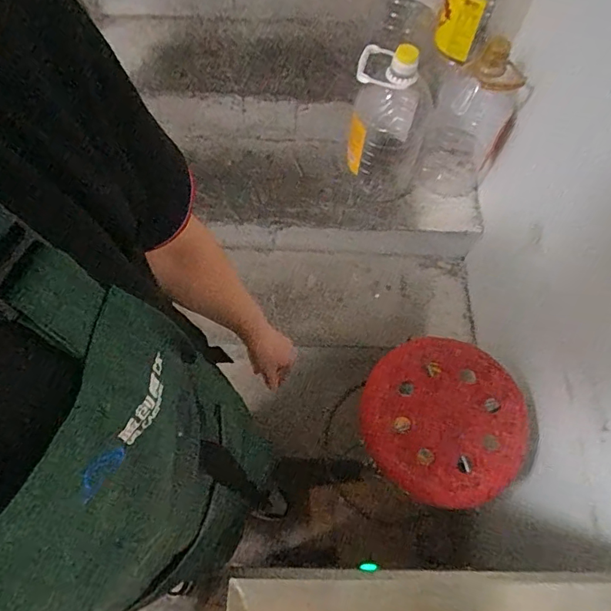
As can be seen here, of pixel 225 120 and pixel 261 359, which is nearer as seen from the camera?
pixel 261 359

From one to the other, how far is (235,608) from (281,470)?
28.72 inches

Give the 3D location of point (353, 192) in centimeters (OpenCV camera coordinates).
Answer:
(11.8, -27.2, 113.3)

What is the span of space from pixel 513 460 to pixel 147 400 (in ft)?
2.255

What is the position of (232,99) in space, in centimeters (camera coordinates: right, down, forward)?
(-16.5, -46.5, 105.9)

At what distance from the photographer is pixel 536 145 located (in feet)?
3.490

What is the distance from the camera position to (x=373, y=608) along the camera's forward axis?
0.481 metres

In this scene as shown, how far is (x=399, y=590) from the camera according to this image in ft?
1.600

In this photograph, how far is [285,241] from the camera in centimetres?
115.1

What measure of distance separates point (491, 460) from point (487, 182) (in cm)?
73.4

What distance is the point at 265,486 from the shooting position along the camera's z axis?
3.964 ft

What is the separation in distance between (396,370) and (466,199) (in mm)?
551

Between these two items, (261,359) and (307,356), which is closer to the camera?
(261,359)

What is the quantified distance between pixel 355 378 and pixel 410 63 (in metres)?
0.689

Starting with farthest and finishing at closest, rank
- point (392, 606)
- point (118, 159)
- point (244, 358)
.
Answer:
1. point (244, 358)
2. point (392, 606)
3. point (118, 159)

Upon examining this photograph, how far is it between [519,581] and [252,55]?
114.7cm

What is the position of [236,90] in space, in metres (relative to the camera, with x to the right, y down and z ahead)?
(-0.155, -0.484, 1.054)

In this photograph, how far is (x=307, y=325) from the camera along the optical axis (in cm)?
116.6

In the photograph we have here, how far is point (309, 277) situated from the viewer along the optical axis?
3.940 feet

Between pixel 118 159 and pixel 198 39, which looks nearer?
pixel 118 159

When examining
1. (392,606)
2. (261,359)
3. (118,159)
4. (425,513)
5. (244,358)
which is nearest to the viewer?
(118,159)

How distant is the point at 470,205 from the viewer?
1.130 m

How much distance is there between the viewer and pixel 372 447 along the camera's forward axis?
0.778m
